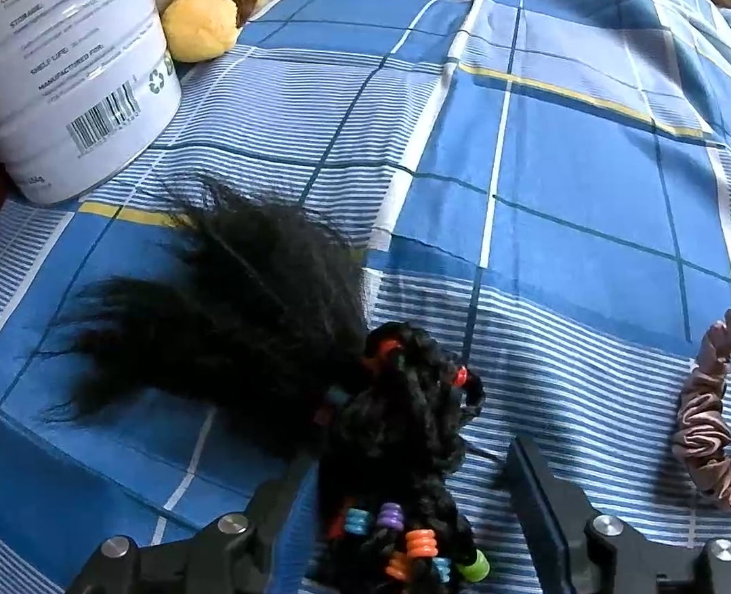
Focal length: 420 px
- Checking: how far is the black braided hairpiece near <401, 482> from my camera right now in millimetres? Digits only.
= 90
- is the sheet near <565, 165> nearer to camera compared to pixel <538, 481>
Answer yes or no.
= no
- Compute the norm of the vector from the black braided hairpiece near <401, 482> to pixel <511, 17>. Use millimetres. Digits only.
= 338
- How far from the camera would you say pixel <578, 446> is in millimetres? Digits only.
= 111
- Please compare pixel <720, 418> and pixel <614, 164> and say which is nearer to the camera.
= pixel <720, 418>
